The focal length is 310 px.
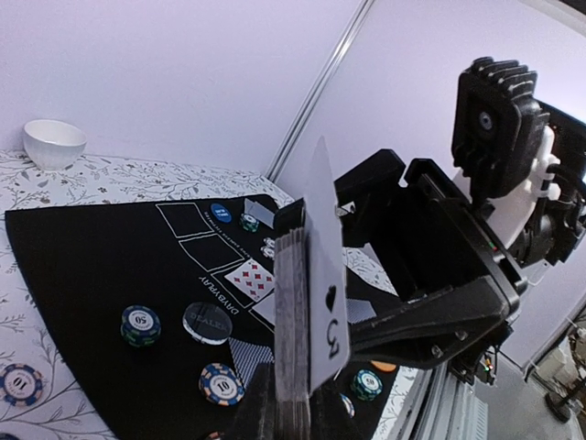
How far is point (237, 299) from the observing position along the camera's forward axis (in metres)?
0.417

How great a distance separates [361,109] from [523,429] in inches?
37.06

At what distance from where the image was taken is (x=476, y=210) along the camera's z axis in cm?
15.1

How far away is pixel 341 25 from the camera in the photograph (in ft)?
2.844

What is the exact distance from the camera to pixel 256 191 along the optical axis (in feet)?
2.813

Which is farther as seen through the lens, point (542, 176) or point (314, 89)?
point (314, 89)

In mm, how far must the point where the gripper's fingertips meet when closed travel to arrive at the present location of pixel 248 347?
273

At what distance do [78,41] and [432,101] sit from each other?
0.863 metres

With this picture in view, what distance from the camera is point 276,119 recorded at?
3.069ft

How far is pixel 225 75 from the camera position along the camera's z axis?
695 millimetres

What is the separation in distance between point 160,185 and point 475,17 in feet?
3.177

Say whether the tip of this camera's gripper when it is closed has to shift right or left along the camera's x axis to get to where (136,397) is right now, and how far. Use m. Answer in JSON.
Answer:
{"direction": "left", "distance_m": 0.135}

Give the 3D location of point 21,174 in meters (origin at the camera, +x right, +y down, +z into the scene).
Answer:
(-0.431, -0.066, 0.369)

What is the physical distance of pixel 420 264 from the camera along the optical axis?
0.166 metres

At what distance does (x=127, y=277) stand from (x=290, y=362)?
0.328 metres

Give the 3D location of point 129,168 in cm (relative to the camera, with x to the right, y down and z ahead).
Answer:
(-33.6, -10.0, 58.9)

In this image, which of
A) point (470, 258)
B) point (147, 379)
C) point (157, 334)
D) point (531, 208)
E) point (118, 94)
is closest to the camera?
point (470, 258)

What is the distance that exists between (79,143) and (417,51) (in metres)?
0.901

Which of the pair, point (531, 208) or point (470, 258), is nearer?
point (470, 258)

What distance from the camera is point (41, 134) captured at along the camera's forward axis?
0.417 m

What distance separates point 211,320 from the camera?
347 mm

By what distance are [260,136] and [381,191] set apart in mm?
806

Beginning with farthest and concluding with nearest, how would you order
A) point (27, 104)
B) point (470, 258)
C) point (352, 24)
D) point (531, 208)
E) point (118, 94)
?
point (352, 24) → point (118, 94) → point (27, 104) → point (531, 208) → point (470, 258)

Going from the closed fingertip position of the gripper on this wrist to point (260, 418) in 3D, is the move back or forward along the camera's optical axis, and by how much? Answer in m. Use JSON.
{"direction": "back", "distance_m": 0.033}

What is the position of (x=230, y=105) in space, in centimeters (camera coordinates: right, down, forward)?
(-15.5, -28.6, 76.6)

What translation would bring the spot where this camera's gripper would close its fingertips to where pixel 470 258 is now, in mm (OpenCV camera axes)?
(83, -32, 34)

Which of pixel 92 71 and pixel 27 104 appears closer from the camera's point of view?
pixel 27 104
